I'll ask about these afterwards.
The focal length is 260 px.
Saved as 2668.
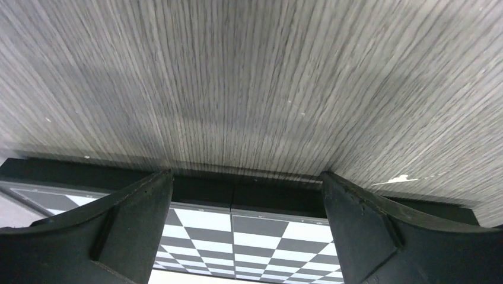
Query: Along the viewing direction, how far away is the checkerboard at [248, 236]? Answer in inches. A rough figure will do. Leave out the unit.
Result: 8
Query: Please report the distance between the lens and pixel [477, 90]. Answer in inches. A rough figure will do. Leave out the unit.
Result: 4
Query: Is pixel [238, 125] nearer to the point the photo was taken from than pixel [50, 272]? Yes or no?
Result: No.
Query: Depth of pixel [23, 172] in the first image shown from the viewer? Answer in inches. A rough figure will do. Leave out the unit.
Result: 6
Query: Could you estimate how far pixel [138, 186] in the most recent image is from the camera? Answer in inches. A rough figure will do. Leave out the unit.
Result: 4
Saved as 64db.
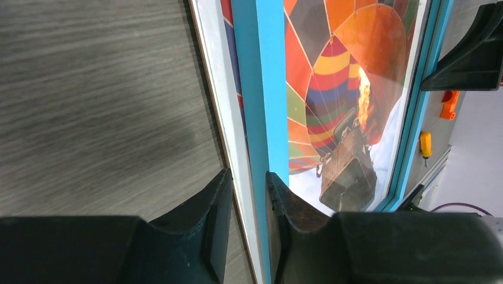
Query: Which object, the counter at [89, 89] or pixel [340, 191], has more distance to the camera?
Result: pixel [340, 191]
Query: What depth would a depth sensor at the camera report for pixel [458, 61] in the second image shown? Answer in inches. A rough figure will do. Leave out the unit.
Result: 13
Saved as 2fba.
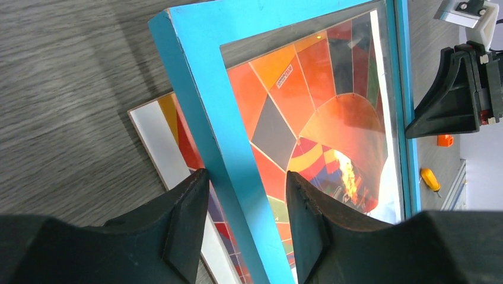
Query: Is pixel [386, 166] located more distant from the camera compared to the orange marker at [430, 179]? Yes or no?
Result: No.
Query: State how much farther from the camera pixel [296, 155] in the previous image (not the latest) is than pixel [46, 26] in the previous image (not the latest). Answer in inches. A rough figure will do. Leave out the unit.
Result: 5
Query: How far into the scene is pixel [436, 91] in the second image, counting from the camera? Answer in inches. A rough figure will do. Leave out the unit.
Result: 19
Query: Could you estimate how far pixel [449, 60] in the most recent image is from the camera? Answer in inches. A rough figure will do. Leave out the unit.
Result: 13
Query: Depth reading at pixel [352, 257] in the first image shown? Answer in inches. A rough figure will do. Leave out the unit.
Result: 4
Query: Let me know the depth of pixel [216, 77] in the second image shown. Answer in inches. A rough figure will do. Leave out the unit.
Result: 6
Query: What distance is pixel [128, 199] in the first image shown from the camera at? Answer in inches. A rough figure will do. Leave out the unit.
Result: 4
